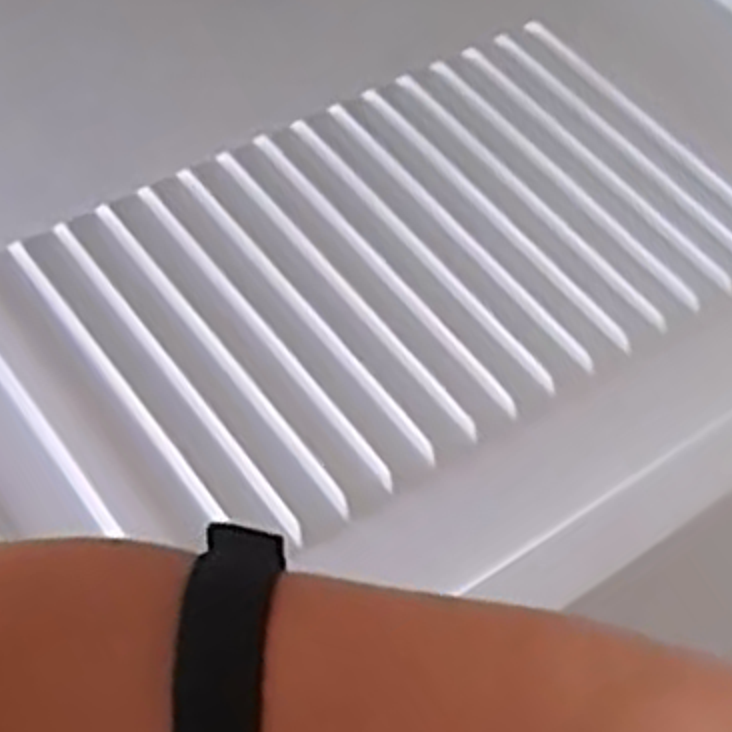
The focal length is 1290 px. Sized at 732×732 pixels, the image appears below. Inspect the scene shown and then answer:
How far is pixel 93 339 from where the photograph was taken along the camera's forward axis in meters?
0.661

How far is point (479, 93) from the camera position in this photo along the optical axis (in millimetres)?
721

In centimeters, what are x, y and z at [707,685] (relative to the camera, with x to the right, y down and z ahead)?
(8.7, 8.1, 31.6)

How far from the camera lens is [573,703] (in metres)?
0.321

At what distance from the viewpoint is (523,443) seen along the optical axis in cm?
54.3

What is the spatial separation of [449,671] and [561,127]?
48.4 cm

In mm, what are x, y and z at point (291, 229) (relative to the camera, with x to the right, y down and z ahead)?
(-35, -68, 664)

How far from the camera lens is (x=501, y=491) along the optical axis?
1.709 ft

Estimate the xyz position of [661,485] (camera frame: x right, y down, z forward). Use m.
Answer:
(0.121, 0.049, 0.516)

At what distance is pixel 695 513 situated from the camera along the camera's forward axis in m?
0.506

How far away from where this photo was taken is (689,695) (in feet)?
1.035

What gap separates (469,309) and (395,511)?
0.227 metres

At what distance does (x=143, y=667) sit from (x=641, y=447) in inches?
10.60

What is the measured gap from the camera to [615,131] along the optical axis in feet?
2.518

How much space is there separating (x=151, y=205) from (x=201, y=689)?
35.6cm

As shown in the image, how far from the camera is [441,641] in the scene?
0.336 m

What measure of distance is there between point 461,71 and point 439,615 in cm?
43.0
